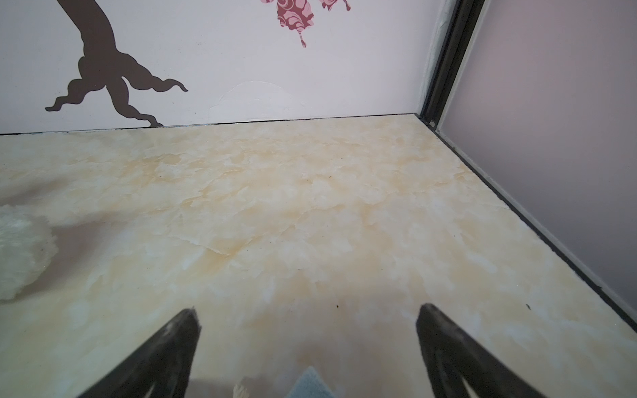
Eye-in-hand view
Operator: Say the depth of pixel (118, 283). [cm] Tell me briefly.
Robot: Looking through the camera, pixel (118, 283) is about 20cm away.
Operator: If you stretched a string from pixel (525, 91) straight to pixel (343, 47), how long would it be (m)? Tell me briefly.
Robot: A string stretched from pixel (525, 91) to pixel (343, 47) would measure 0.28m.
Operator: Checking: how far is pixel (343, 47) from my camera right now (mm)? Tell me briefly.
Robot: The distance between the lens and pixel (343, 47) is 410mm.
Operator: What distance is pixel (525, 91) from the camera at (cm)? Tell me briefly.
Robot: In this image, the depth of pixel (525, 91) is roughly 32cm.
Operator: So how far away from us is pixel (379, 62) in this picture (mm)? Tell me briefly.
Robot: Pixel (379, 62) lies at roughly 432mm from the camera.
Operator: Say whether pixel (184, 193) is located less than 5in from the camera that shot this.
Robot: no
